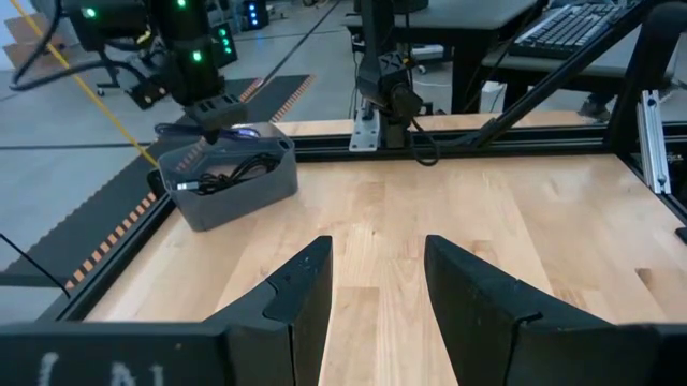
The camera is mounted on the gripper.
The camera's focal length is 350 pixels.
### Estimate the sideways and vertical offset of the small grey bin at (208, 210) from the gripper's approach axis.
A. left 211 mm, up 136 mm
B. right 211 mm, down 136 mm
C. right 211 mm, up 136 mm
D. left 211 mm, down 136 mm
D

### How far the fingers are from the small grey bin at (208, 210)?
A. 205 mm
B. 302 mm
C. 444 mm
C

